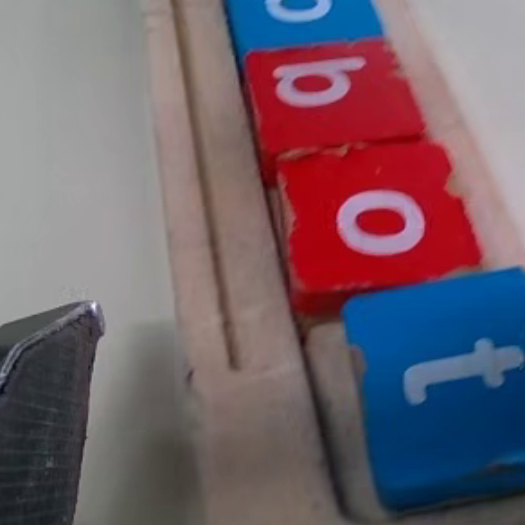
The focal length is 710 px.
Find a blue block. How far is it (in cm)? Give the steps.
Position in the image: (475, 398)
Opposite edges: (454, 277), (496, 494)
Apparent span = √((496 - 454)² + (494 - 277)²) = 221 px
Real span ≈ 3.1 cm
Distance = focal length × real span / apparent span = 710 × 3.1 / 221 = 10.0 cm
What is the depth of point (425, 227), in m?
0.11
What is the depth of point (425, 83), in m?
0.15
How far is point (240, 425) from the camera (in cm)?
10.4
